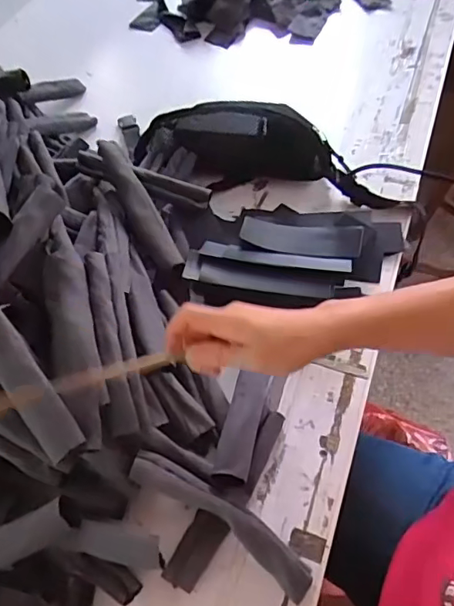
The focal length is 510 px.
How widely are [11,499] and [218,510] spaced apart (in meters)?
0.187

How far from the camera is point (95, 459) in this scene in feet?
1.482

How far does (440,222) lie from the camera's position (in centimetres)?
171.8

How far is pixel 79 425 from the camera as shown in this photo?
17.15 inches

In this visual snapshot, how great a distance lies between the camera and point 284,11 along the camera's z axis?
100.3 centimetres

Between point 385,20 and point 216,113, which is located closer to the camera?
point 216,113

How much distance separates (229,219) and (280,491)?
37.7cm

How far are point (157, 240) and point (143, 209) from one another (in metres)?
0.042

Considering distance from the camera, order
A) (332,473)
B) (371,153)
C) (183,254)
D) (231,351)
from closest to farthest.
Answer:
1. (231,351)
2. (332,473)
3. (183,254)
4. (371,153)

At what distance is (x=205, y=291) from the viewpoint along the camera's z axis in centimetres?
59.7

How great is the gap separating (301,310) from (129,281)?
199 millimetres

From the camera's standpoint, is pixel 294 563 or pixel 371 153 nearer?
pixel 294 563

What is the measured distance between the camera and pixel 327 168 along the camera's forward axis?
72.7cm

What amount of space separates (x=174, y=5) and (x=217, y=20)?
0.093 metres

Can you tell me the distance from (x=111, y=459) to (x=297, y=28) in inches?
35.41

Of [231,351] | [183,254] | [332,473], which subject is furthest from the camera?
[183,254]

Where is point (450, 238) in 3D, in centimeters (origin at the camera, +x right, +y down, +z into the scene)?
(76.1, -22.0, 174.8)

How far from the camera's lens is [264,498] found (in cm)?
49.9

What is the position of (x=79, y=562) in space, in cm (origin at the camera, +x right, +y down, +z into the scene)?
(-13.3, 23.2, 45.2)

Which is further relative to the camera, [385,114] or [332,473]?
[385,114]

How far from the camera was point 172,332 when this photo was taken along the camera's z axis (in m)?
0.434

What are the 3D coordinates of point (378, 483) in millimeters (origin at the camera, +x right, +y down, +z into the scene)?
(167, 200, 568)

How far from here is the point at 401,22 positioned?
992 millimetres
